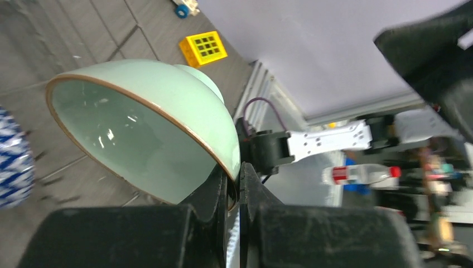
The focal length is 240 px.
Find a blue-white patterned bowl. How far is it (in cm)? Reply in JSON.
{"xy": [17, 160], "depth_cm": 21.8}
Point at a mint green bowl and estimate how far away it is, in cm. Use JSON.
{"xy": [127, 136], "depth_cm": 18.2}
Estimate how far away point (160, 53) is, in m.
0.488
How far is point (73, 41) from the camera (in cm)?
37.9
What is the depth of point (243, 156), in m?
0.520
